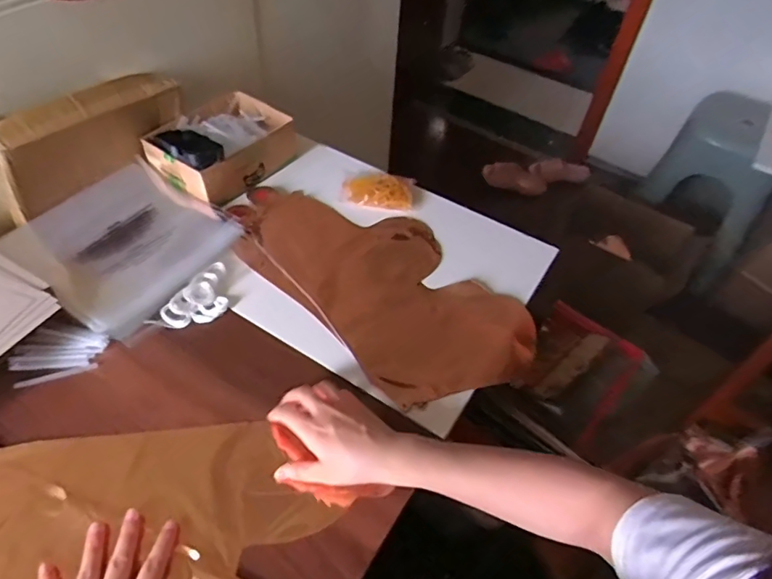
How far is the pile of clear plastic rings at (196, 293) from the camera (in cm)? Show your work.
Edges: (164, 326), (226, 268)
Actual span ≈ 10.3 cm
Span in the image = sqrt((226 - 164)^2 + (326 - 268)^2) = 85 px
Focal length ≈ 510 px
Depth = focal length * actual span / span in the image = 510 * 10.3 / 85 = 61.8 cm
